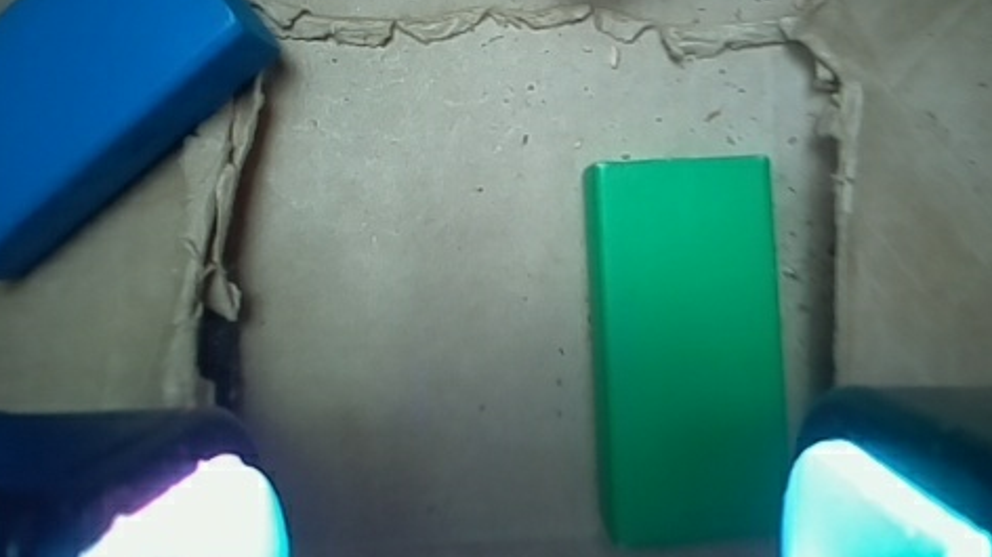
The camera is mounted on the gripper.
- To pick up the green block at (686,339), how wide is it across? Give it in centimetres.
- The real width of the green block at (686,339) is roughly 3.1 centimetres.
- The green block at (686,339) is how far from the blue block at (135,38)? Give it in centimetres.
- A string stretched from the blue block at (135,38) to the green block at (686,339) would measure 10.2 centimetres.
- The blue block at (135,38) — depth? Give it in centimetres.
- The depth of the blue block at (135,38) is 10.8 centimetres.
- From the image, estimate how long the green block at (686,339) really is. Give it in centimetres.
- The longest visible dimension of the green block at (686,339) is 6.4 centimetres.
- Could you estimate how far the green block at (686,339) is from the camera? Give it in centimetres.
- Relative to the camera, the green block at (686,339) sits at a depth of 11.5 centimetres.
